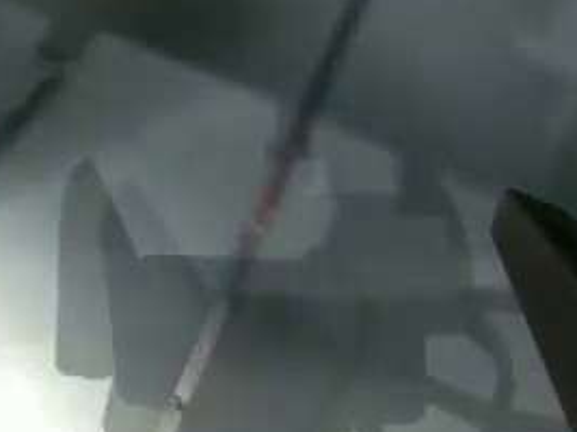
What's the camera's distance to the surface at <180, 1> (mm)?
Approx. 213mm
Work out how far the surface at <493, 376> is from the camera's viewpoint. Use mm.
Approx. 202mm
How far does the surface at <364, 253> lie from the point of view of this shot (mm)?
Approx. 205mm
